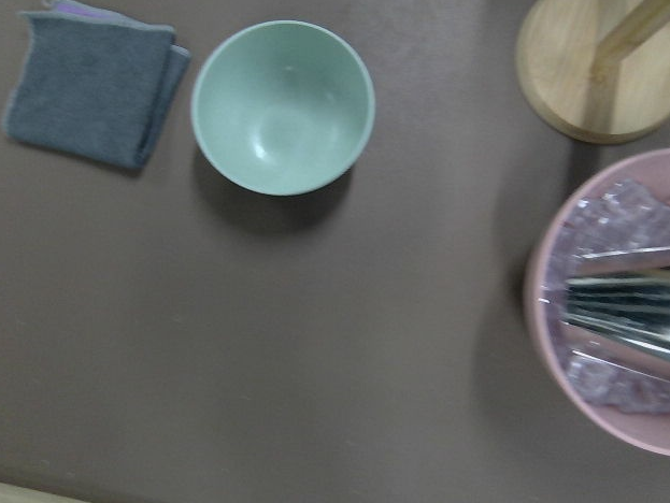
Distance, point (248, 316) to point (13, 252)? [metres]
Around 0.203 m.
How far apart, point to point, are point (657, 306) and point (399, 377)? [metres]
Around 0.188 m, point to point.
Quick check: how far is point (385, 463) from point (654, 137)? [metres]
approx 0.357 m
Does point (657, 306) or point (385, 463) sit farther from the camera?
Point (385, 463) is the more distant one.
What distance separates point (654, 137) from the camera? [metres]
Estimated at 0.426 m.
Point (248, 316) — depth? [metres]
0.406 m from the camera.
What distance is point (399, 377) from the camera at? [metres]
Looks like 0.403 m.
